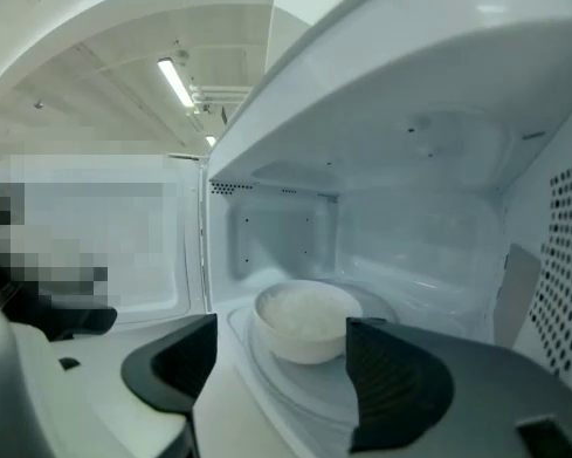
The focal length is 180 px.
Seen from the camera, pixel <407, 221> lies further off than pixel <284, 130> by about 7 in.
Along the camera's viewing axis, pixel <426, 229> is 9 in out.
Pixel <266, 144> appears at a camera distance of 4 in.
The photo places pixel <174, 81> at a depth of 67 in.
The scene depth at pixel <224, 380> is 6 in.
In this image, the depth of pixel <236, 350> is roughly 6 in.
